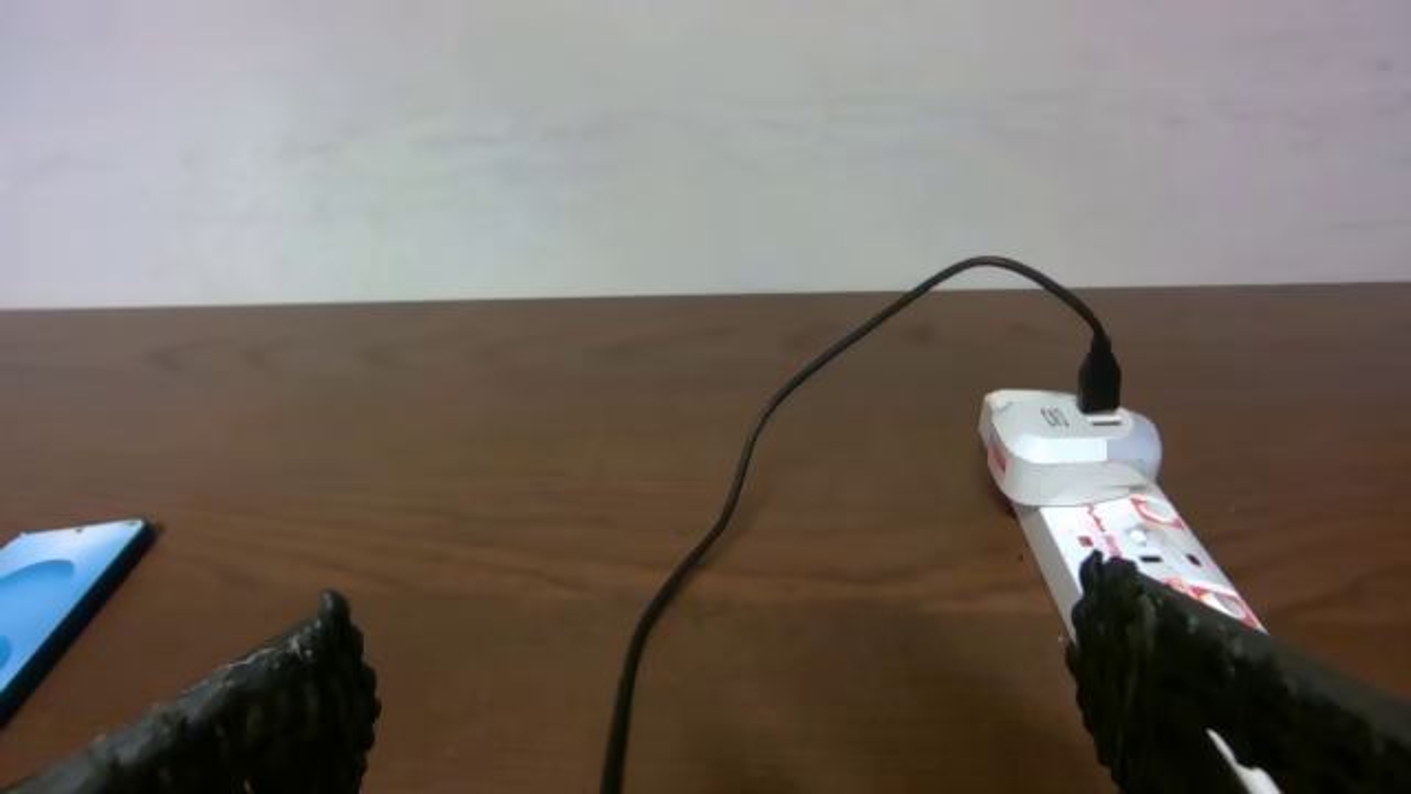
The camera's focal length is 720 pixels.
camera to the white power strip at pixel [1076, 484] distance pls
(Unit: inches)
Depth: 12 in.
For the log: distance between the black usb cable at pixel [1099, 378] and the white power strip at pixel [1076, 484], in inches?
Roughly 2 in in a straight line.
